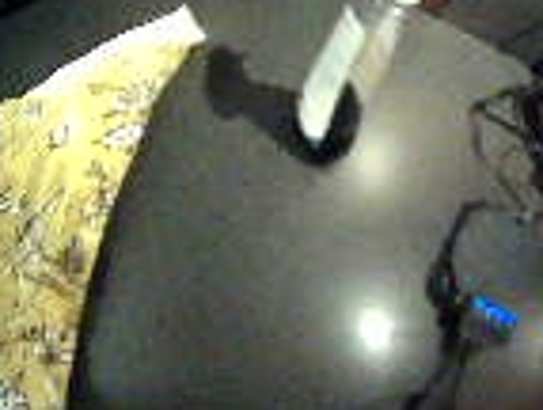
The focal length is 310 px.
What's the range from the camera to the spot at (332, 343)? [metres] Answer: 0.250 m
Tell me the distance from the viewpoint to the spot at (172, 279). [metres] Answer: 0.266 m
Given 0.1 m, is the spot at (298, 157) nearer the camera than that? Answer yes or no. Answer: no
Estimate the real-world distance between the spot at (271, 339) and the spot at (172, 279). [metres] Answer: 0.101 m
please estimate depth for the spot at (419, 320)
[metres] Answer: 0.258 m
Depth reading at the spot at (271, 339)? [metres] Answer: 0.249 m
